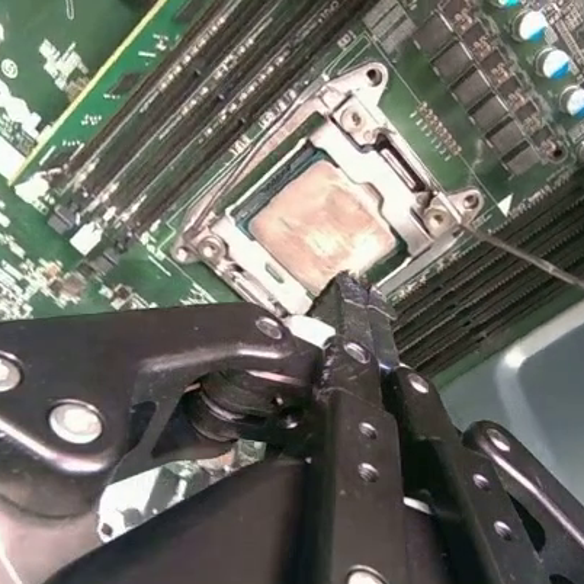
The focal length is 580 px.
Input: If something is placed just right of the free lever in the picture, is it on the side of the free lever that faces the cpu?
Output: no
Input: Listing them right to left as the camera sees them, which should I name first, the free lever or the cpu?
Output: the free lever
